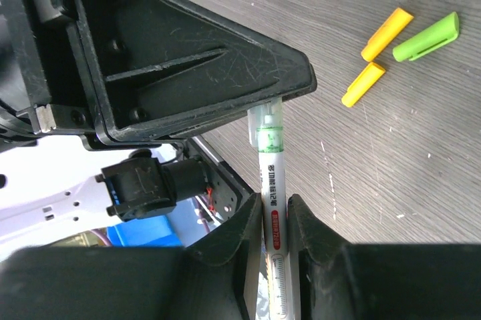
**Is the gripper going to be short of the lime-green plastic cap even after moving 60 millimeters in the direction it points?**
yes

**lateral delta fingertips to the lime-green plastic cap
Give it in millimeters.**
right: 102 millimeters

